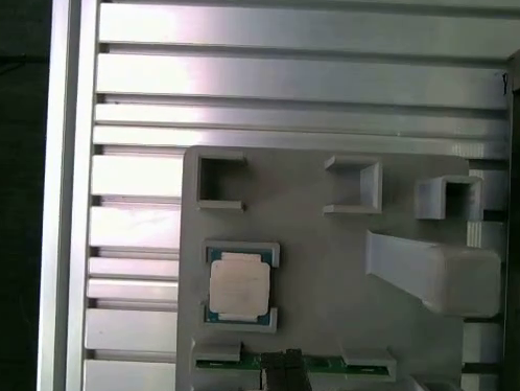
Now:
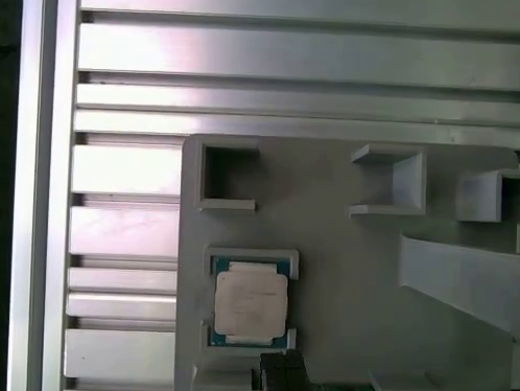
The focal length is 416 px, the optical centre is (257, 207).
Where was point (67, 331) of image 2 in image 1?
[87, 310]
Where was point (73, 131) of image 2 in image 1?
[92, 143]
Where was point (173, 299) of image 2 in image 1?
[176, 284]
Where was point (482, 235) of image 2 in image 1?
[437, 231]
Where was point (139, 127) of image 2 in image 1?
[147, 139]
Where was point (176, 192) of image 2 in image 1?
[178, 195]
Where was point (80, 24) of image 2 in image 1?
[99, 54]
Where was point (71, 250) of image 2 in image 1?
[91, 243]
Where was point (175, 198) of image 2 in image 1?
[177, 199]
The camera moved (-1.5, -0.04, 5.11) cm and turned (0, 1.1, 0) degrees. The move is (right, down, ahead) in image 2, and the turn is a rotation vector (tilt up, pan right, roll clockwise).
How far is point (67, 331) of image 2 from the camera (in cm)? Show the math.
In image 1: (87, 310)
Lens distortion: small
With the camera's turn undone = (87, 310) rotated by (0, -1.1, 0) degrees = (78, 311)
Parallax in y = 311 - 331 = -20 px
Pixels from centre = 311 - 207 = 104 px
Depth = (focal length * move down - pixels from centre * move ahead) / parallax = (416 * (-0.04) - 104 * 5.11) / (-20) = (-16.64 - 531.44) / (-20) = -548.08 / (-20) = 27.4 cm
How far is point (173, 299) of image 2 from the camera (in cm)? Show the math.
In image 1: (176, 284)
Lens distortion: small
With the camera's turn undone = (176, 284) rotated by (0, -1.1, 0) degrees = (168, 284)
Parallax in y = 284 - 299 = -15 px
Pixels from centre = 284 - 207 = 77 px
Depth = (focal length * move down - pixels from centre * move ahead) / parallax = (416 * (-0.04) - 77 * 5.11) / (-15) = (-16.64 - 393.47) / (-15) = -410.11 / (-15) = 27.3 cm
